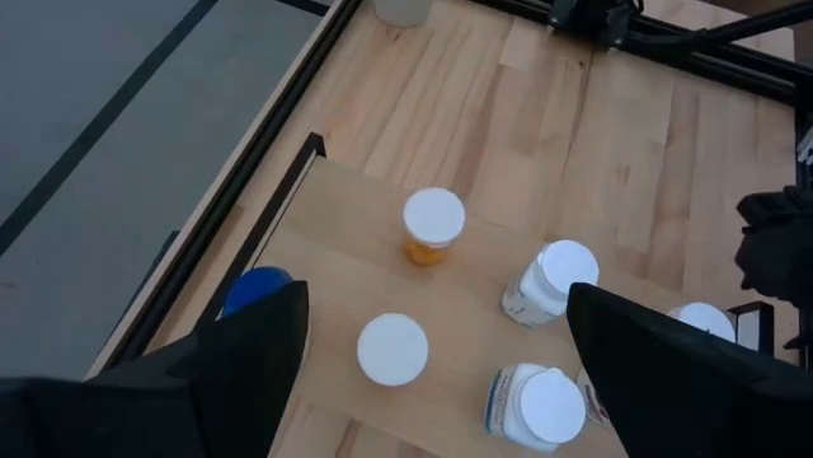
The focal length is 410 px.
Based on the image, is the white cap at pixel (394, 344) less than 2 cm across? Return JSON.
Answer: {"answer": false}
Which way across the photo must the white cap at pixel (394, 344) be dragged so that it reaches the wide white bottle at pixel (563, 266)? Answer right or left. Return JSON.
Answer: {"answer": "right"}
